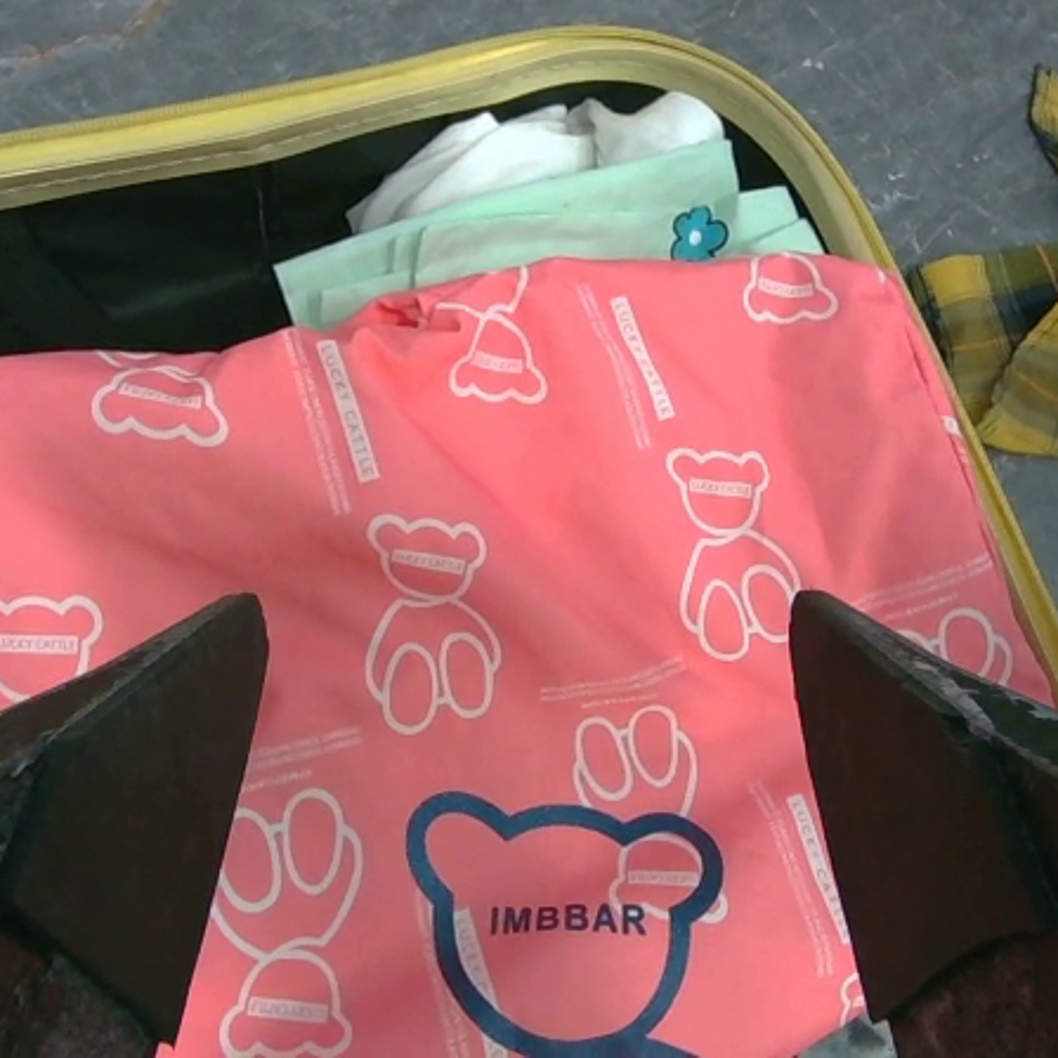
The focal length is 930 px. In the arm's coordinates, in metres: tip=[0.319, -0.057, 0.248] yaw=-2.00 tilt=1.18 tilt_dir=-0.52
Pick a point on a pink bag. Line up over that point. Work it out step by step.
Pink bag: at (525, 508)
Where the gripper would land: (434, 675)
Offset right in the image ≈ 0.025 m
Offset up in the image ≈ 0.048 m
Image right, in the arm's axes = (cos(yaw), sin(yaw)) = (cos(-2.00), sin(-2.00)) = (-0.416, -0.909)
Image up, in the arm's axes = (-sin(yaw), cos(yaw)) = (0.909, -0.416)
Move = offset right × image right + offset up × image up = 0.025 × (-0.416, -0.909) + 0.048 × (0.909, -0.416) = (0.033, -0.043) m
New position = tip + move = (0.319, -0.057) + (0.033, -0.043) = (0.352, -0.100) m
Length of the move = √(0.033² + (-0.043)²) = 0.054 m
Already lined up (within 0.02 m)? 0.054 ≥ 0.02, so no
